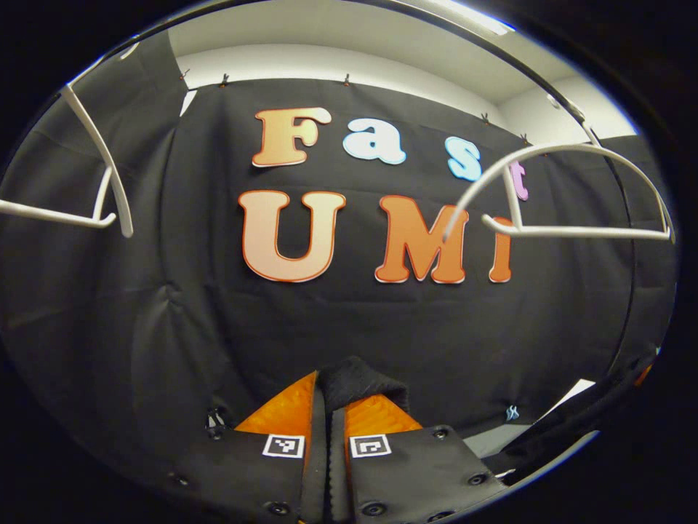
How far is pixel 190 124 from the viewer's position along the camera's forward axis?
59.6 centimetres

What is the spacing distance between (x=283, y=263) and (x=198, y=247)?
0.919 ft

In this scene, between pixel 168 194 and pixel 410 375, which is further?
pixel 410 375

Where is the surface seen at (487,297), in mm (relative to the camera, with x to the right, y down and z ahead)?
(492, 137, 710)

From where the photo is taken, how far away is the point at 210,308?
0.614 metres

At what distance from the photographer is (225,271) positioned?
620 mm

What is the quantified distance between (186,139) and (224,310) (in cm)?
72.3

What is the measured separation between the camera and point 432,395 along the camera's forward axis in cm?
70.4

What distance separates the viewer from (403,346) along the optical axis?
0.699m

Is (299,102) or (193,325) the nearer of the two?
(193,325)

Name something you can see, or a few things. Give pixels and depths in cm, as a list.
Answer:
- black knitted garment (362, 382): 10.7 cm

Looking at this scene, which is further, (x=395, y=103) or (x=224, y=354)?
(x=395, y=103)

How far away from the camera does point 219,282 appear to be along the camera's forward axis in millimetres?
618

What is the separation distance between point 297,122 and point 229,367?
102.8cm

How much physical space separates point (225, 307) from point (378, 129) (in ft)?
2.912

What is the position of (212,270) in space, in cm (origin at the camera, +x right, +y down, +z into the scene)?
(-40.8, 2.8, 61.4)

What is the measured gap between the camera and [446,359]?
71.1 centimetres

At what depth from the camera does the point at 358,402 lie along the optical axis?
0.094m
